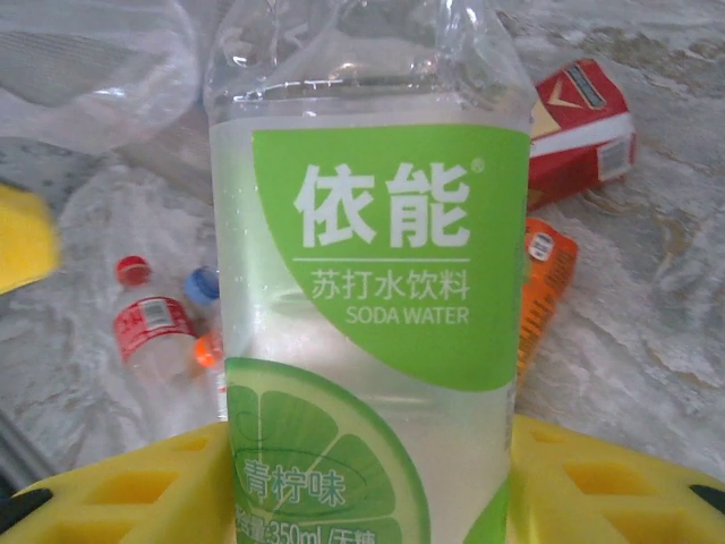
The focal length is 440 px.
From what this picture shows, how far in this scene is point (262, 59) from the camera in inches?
2.77

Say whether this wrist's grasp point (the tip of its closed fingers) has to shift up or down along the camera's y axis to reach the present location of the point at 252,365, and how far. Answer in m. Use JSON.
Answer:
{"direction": "up", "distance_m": 0.021}

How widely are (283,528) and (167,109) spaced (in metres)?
0.254

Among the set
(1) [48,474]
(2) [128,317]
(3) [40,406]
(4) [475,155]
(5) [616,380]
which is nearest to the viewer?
(4) [475,155]

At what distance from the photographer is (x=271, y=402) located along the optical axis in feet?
0.227

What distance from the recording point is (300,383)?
2.67 inches

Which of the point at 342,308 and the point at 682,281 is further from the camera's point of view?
the point at 682,281

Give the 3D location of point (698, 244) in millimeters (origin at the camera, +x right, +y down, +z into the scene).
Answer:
(197, -17, 258)

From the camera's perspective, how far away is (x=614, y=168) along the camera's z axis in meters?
0.272

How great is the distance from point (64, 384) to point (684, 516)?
22.57 inches

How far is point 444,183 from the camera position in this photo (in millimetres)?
64

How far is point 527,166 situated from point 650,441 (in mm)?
234

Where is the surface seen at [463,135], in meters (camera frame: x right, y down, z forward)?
(0.014, -0.020, 0.063)

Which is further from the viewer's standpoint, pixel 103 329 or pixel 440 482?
pixel 103 329

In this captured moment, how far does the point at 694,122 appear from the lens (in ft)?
0.929

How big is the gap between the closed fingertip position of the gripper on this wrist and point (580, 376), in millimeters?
212

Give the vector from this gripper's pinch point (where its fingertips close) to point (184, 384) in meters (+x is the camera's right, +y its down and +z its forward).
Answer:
(-0.165, 0.067, 0.308)

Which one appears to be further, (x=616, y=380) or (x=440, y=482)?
(x=616, y=380)

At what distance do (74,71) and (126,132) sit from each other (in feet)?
0.163

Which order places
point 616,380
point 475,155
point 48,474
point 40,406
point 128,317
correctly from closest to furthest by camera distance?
point 475,155 → point 616,380 → point 128,317 → point 48,474 → point 40,406

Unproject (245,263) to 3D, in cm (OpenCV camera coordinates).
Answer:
(-1.9, -0.1, 7.0)

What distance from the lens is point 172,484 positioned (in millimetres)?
66

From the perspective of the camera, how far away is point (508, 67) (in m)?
0.066

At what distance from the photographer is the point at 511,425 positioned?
0.076 meters

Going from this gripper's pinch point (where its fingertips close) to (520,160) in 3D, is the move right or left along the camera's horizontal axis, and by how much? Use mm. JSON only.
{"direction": "right", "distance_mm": 23}

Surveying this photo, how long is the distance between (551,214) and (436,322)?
27.0 centimetres
